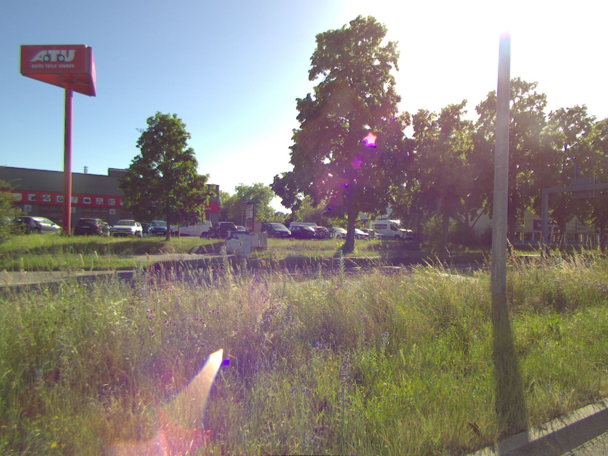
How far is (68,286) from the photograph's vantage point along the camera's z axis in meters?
3.57

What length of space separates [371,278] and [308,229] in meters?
30.0

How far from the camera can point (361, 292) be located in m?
5.48

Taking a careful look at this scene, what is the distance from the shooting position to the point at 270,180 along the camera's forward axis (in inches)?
1089

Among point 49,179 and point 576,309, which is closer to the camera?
point 576,309

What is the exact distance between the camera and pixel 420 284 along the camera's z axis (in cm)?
585

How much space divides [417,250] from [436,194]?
4.88 m

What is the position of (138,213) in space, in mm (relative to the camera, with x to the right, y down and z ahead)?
(-11586, -981, 26395)

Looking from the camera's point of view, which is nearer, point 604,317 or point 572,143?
point 604,317

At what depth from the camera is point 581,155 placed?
41.5 meters

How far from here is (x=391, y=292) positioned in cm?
503

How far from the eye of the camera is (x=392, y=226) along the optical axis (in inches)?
1658

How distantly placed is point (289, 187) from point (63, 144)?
18.0 m

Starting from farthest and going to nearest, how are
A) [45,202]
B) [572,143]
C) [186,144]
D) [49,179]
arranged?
[45,202]
[49,179]
[572,143]
[186,144]

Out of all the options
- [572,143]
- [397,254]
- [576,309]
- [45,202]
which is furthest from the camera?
[45,202]

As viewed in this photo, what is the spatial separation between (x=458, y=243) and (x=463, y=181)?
1477 centimetres

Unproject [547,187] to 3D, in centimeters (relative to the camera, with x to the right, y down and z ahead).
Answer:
(2133, -343, 3247)

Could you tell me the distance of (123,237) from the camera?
26262mm

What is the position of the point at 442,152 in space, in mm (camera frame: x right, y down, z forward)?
(12050, -6337, 32365)

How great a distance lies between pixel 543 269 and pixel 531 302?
1.23 metres

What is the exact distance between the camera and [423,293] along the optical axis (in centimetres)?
578

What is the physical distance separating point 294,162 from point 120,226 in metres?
14.2

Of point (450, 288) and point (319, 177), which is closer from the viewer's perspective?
point (450, 288)
